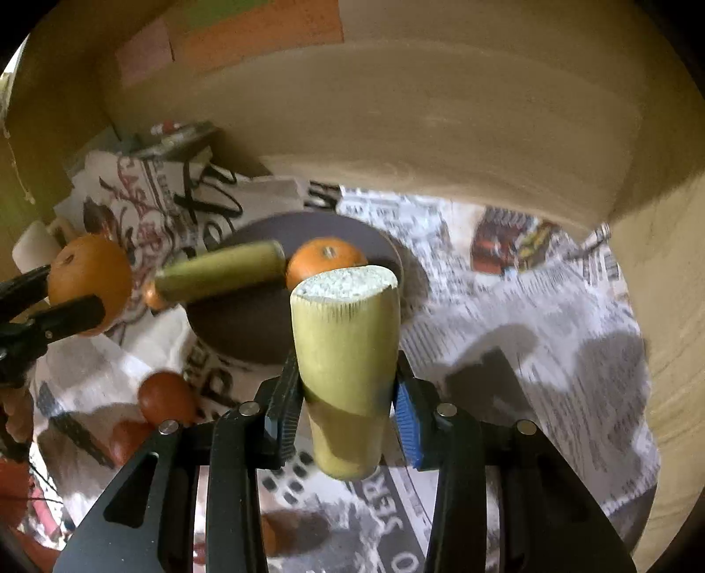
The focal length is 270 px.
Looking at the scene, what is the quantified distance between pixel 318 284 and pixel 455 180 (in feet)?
0.792

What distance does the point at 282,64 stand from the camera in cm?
20.8

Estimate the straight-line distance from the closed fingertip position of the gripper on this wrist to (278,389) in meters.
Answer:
0.048

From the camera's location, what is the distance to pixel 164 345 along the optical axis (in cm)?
21.3

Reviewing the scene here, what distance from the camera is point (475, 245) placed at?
0.272 meters

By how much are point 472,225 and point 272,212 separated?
232 millimetres

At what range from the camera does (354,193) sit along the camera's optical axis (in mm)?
310

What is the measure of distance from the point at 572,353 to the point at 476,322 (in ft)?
0.331

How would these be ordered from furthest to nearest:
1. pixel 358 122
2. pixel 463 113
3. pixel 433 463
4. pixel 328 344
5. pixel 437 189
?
1. pixel 437 189
2. pixel 358 122
3. pixel 463 113
4. pixel 328 344
5. pixel 433 463

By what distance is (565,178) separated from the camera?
0.196m

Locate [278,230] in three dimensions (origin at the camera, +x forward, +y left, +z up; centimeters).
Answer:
(28.4, 7.2, 6.7)

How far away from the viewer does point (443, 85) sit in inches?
7.33

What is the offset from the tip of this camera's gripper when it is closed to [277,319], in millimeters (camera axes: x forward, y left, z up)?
(86, 56, 14)

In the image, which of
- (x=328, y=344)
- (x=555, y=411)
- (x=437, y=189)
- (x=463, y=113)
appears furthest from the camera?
(x=437, y=189)

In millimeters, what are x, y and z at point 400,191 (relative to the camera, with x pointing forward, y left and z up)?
(294, -64, 115)

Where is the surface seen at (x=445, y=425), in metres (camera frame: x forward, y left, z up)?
(0.070, -0.030, -0.039)

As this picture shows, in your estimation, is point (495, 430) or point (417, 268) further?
point (417, 268)

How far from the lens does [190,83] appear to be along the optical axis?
23.7cm

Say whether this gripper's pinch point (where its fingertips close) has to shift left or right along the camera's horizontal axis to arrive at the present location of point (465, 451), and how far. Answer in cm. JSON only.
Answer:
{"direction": "right", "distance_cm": 3.0}

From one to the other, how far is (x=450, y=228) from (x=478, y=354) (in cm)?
15.4

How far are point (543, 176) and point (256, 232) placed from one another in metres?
0.317

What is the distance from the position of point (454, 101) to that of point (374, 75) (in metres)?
0.081

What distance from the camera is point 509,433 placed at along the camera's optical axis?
0.209 feet

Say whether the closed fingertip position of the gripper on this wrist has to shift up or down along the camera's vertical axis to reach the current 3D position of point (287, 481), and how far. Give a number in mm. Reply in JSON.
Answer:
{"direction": "down", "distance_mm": 83}

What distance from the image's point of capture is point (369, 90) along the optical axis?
0.701 feet

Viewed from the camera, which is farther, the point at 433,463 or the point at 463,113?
the point at 463,113
